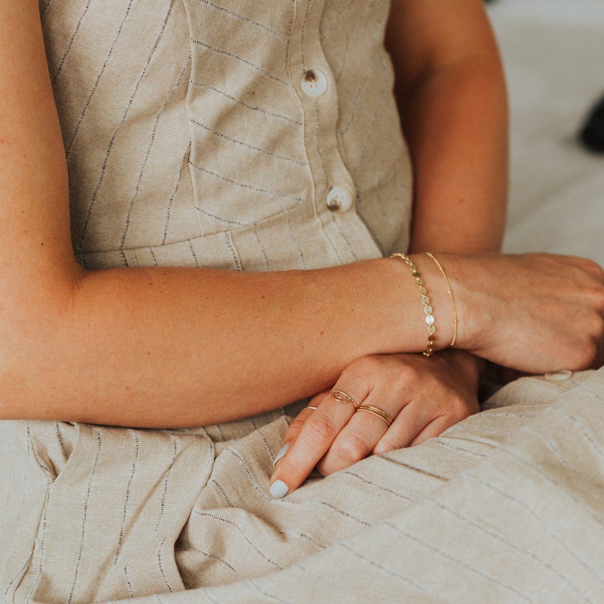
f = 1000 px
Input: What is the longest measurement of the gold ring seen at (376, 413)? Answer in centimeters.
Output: 1.9
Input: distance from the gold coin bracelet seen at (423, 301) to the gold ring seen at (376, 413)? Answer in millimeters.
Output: 76
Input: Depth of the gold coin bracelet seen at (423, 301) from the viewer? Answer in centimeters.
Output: 57.7
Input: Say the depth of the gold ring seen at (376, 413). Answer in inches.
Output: 21.3
